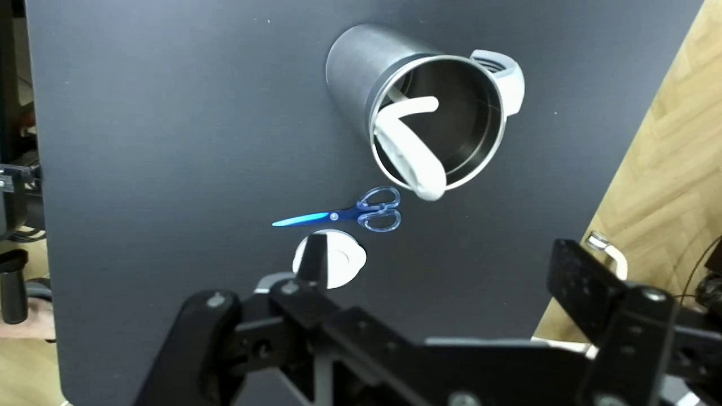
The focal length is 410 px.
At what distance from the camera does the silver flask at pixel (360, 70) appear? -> 317 mm.
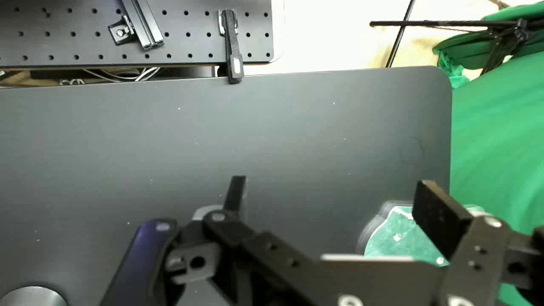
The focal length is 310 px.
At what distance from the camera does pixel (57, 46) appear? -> 417 mm.
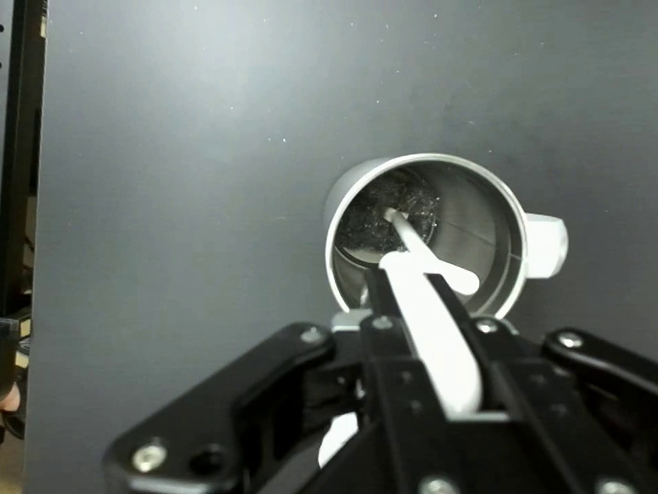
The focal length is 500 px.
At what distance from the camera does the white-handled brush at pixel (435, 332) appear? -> 129 mm.
